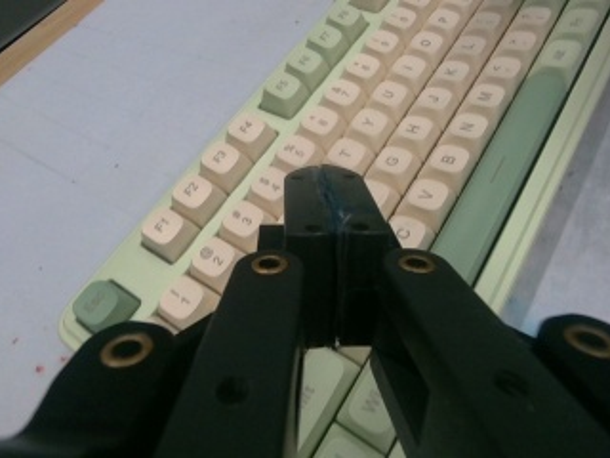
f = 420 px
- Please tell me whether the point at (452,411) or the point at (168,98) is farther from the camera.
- the point at (168,98)
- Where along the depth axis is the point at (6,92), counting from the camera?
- 32.0 cm
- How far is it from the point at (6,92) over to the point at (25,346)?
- 23.1 cm
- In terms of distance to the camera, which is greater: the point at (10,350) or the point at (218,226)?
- the point at (10,350)
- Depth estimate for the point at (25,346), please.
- 19.3 cm
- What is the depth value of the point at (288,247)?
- 8.4 cm
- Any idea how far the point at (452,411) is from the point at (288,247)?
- 4.3 cm
